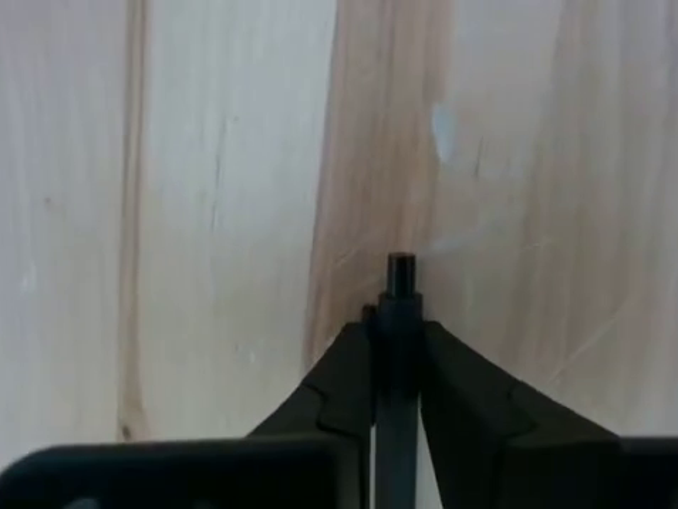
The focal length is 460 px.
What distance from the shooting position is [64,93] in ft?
0.30

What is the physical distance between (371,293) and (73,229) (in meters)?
0.06

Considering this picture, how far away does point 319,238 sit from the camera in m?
0.09

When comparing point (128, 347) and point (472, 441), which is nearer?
point (472, 441)

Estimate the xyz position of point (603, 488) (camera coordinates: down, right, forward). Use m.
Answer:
(0.019, 0.022, 0.037)

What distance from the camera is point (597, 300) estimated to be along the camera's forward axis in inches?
3.42

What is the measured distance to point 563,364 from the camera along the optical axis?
90 millimetres

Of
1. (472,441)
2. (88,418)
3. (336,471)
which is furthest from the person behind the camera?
(88,418)

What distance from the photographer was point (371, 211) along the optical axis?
0.09m

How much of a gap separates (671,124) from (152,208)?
9.8 cm

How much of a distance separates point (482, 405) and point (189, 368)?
2.52 inches

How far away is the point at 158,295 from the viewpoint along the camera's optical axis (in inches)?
3.86

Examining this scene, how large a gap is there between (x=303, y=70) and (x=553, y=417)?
7.0 centimetres

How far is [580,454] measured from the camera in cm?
4.0

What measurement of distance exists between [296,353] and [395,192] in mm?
39

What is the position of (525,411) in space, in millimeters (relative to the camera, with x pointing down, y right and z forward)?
(22, 26, 63)

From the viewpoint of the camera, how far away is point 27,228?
9.8 cm

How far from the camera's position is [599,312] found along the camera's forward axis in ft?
0.29

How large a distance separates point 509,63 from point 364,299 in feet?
0.17

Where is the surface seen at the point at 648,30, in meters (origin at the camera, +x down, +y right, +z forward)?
(-0.038, 0.052, 0.076)

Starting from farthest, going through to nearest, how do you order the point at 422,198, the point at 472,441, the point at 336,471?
the point at 422,198 > the point at 472,441 > the point at 336,471
